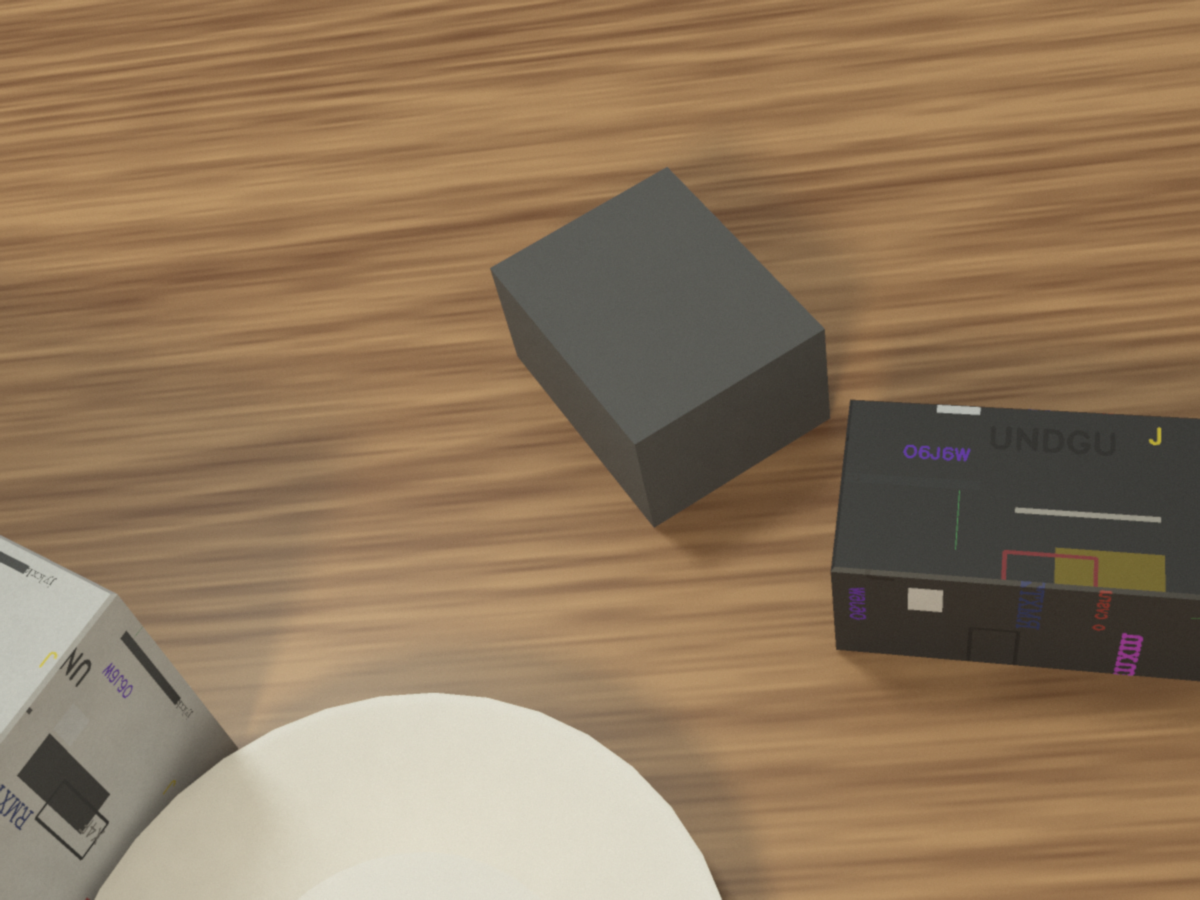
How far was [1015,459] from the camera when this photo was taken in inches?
14.05

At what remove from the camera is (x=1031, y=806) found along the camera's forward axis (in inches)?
13.85

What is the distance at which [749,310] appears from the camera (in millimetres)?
392

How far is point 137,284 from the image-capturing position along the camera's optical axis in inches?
18.75

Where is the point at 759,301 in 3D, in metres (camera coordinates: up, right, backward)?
(0.035, 0.038, -0.393)

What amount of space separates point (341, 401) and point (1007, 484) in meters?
0.179

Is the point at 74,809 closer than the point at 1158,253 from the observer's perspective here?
Yes

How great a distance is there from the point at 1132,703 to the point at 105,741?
21.8cm

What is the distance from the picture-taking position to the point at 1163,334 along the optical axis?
0.414 meters

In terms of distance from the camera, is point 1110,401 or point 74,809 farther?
point 1110,401

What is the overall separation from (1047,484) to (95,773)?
207 mm

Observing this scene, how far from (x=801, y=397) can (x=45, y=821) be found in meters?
0.194

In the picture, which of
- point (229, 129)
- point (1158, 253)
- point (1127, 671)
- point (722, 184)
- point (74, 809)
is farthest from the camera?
point (229, 129)

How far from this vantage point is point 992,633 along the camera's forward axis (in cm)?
35.9

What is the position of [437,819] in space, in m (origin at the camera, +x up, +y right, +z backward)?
(-0.080, -0.035, -0.362)

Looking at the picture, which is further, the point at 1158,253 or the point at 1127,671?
the point at 1158,253

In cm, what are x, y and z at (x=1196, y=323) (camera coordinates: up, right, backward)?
(3.2, 14.9, -41.5)

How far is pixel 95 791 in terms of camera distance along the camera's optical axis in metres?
0.343

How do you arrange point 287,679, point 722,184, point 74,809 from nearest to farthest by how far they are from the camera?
1. point 74,809
2. point 287,679
3. point 722,184

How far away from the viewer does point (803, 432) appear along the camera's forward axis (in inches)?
16.23

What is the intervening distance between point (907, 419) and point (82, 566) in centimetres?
21.0

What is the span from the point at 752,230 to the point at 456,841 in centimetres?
18.6

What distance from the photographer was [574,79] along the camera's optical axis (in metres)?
0.497
